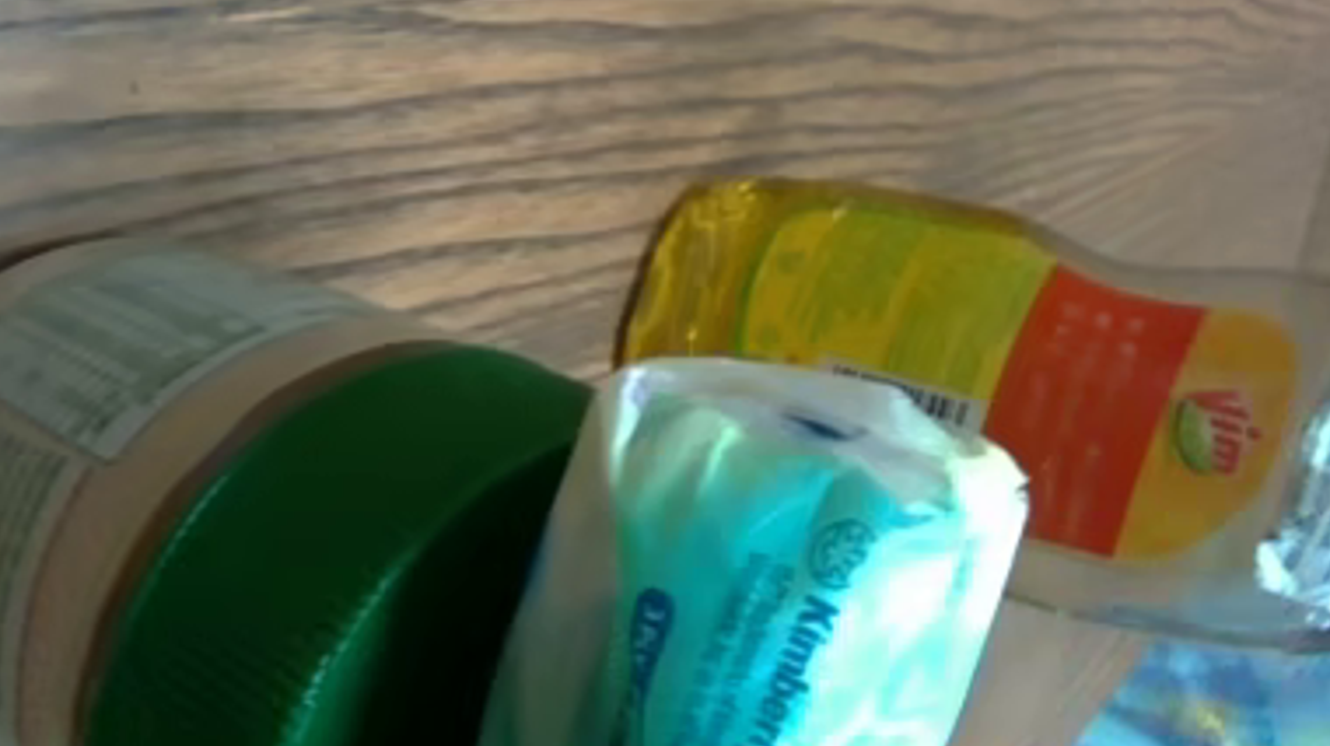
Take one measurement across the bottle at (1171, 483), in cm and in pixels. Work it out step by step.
Real span ≈ 5.6 cm
Edge pixels: (1142, 629), (1214, 272)
Span in the image = √((1214 - 1142)² + (629 - 272)²) = 364 px
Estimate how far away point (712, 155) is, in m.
0.232
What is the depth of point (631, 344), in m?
0.228
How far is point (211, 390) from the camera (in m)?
0.101
